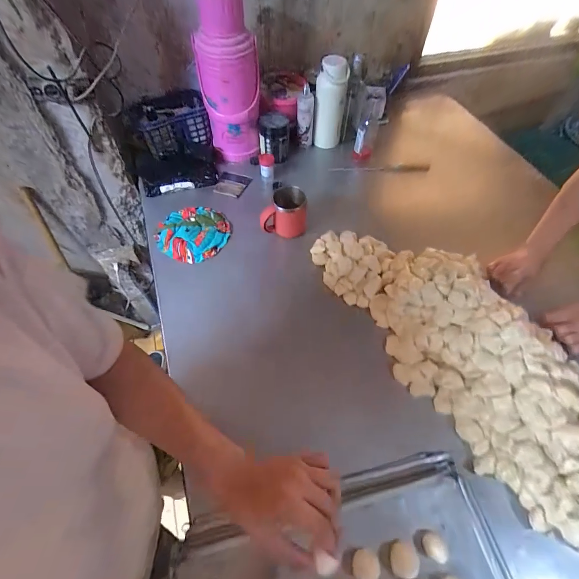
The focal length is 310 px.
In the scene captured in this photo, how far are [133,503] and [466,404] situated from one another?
22.34 inches

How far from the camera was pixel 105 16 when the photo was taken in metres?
0.75

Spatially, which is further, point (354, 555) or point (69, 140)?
point (69, 140)

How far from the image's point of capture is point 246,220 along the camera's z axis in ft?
3.06

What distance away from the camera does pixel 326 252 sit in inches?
30.70

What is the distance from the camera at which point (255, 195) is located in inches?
36.89

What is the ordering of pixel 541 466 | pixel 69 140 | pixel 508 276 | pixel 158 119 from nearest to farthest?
pixel 541 466 < pixel 508 276 < pixel 69 140 < pixel 158 119

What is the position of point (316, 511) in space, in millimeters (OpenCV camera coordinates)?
(30, 243, 345)

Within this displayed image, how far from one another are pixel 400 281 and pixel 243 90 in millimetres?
684

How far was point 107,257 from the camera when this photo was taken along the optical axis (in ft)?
3.73

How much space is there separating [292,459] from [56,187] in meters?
1.00

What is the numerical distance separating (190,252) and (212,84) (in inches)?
19.48

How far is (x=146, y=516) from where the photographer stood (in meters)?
0.46

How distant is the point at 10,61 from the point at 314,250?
0.76 m

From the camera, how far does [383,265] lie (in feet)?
2.38

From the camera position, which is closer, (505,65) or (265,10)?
(265,10)

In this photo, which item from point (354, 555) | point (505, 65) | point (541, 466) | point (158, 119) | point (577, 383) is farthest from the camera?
point (505, 65)

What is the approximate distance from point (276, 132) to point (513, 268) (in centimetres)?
75.1

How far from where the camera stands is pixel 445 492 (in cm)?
49.6

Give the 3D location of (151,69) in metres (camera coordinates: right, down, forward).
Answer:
(-0.433, -0.687, 0.982)

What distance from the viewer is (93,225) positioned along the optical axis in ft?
3.38

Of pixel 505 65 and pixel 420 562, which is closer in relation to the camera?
pixel 420 562

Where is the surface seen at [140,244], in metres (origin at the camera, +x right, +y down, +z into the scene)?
(-0.536, -0.163, 1.130)
